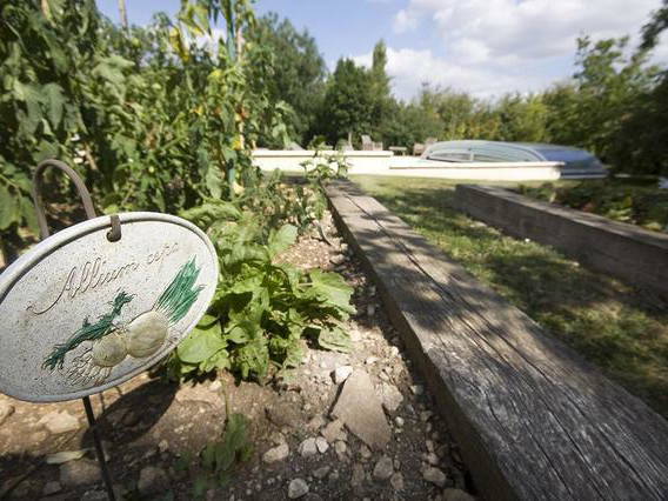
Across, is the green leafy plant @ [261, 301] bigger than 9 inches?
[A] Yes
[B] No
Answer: [A]
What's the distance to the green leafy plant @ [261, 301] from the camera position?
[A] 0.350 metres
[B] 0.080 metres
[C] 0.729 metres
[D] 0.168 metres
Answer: [C]
